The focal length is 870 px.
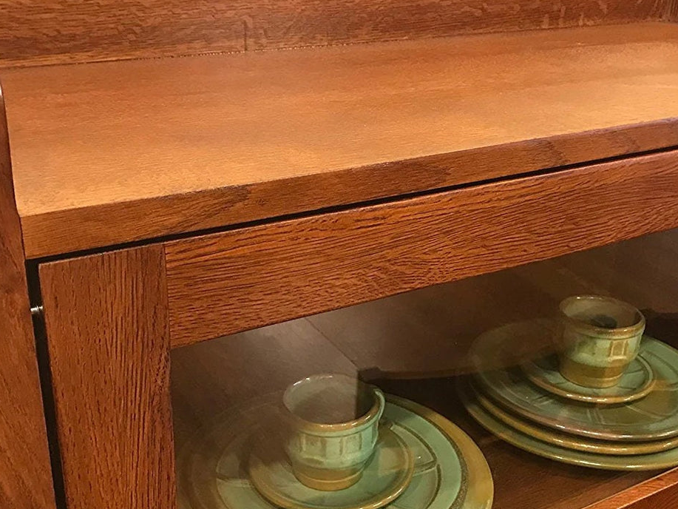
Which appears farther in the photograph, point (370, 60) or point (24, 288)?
point (370, 60)

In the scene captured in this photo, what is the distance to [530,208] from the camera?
45 cm

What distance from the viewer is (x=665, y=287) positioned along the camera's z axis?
656 millimetres

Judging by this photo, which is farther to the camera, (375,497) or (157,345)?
(375,497)

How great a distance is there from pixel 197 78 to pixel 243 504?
27 cm

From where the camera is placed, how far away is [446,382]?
2.10 ft

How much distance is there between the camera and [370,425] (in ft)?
1.86

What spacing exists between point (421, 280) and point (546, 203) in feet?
0.27

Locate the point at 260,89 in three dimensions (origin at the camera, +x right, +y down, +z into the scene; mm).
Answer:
(-47, -99, 527)

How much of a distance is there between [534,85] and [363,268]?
215mm

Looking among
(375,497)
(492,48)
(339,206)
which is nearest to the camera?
(339,206)

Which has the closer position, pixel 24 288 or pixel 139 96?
pixel 24 288

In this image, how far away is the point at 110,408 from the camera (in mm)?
361

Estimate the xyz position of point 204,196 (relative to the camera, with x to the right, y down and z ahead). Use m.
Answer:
(-0.05, -0.02, 0.35)

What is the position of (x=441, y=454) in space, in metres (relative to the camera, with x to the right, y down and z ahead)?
(0.07, 0.14, 0.61)

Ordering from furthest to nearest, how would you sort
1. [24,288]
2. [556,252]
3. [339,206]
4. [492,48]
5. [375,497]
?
[492,48]
[375,497]
[556,252]
[339,206]
[24,288]

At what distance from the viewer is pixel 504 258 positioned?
0.45 metres

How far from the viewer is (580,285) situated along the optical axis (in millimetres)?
595

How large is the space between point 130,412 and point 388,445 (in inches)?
10.5

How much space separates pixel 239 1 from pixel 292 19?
46 mm

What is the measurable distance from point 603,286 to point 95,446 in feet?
1.27

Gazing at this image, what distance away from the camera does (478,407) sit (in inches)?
25.5

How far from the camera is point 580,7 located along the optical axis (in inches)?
31.6
